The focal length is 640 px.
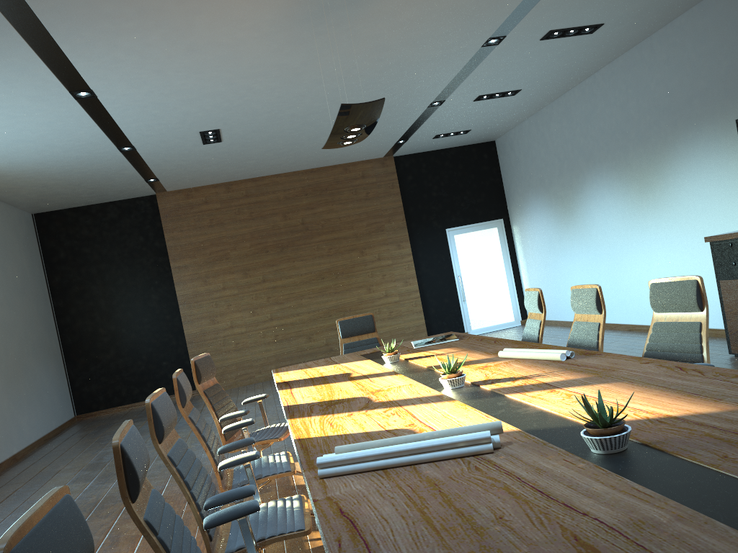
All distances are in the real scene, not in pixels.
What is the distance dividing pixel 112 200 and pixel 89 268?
1.27 meters

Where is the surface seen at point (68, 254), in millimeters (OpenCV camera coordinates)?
(-5291, -906, 11228)

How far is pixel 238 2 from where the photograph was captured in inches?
192

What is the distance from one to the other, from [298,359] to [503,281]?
4340mm

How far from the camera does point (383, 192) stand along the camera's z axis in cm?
1215

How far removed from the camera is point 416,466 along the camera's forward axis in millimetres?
2121

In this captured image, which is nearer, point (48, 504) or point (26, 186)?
point (48, 504)

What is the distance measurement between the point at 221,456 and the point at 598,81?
7.66 m

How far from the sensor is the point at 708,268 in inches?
297

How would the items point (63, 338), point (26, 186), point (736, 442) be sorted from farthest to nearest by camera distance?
point (63, 338) > point (26, 186) > point (736, 442)

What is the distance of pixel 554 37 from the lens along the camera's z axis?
7.08 m

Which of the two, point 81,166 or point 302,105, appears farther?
point 81,166

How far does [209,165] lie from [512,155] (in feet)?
18.4

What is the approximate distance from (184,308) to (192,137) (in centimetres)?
404

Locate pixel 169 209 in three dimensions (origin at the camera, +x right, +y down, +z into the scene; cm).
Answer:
(-358, -172, 1144)

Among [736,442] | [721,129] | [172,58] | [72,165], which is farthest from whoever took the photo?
[72,165]

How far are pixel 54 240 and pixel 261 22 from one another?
298 inches

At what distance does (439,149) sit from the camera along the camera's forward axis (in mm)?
12454

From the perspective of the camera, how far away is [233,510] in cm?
242

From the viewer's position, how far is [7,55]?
500 cm

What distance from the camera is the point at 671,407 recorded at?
7.35 ft

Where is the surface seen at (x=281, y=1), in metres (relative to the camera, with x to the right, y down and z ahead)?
(-0.68, -2.38, 4.99)
